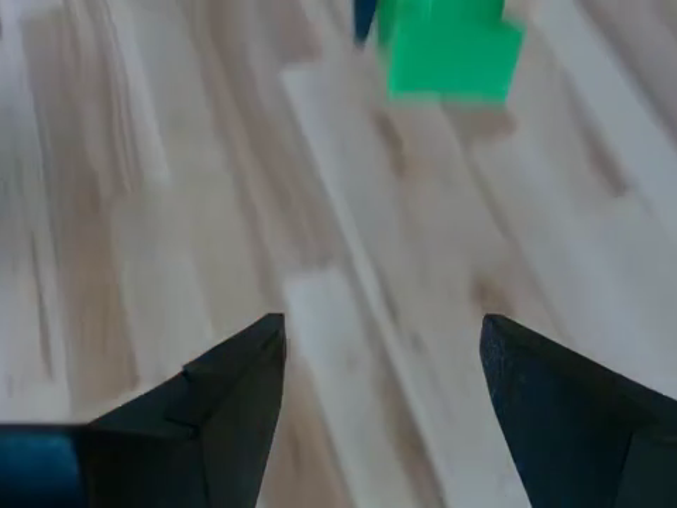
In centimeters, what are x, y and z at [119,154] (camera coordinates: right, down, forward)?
(-14.1, -6.4, 29.8)

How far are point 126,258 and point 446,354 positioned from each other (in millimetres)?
194

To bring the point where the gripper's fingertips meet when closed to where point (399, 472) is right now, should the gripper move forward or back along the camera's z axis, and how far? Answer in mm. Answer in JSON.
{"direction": "forward", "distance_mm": 120}

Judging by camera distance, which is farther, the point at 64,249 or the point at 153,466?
the point at 64,249

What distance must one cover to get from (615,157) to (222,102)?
0.845ft

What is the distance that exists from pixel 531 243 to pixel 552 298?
0.113 ft

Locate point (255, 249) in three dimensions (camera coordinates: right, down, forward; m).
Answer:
(-0.049, -0.003, 0.272)

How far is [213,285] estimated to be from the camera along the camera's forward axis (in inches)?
10.46

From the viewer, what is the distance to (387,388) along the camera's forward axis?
0.243 meters

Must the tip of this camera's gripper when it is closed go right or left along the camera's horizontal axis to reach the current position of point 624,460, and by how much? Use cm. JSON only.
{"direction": "right", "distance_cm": 2.6}

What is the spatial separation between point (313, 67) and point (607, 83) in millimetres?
199

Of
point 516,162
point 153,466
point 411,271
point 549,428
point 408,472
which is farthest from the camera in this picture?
point 516,162

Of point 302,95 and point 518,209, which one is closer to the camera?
point 518,209

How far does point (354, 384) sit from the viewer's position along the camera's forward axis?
24.4cm

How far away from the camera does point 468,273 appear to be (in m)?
0.262

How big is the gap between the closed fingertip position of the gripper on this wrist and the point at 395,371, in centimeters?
14.4

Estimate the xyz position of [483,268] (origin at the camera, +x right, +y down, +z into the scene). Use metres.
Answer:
(0.084, 0.009, 0.262)

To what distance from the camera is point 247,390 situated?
0.075 metres

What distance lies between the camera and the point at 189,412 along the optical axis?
0.202ft

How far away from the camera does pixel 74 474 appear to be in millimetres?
35

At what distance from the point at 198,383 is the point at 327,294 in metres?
0.192

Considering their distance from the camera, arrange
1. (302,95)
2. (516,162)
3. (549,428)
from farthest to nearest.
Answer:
(302,95) > (516,162) > (549,428)

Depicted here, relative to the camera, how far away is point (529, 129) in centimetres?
29.2

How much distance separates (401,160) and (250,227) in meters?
0.103

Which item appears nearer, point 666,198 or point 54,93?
point 666,198

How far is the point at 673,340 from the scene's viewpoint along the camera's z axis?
24.4 centimetres

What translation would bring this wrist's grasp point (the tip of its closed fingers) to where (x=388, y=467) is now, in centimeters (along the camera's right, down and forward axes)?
(1.2, 8.8, 12.0)
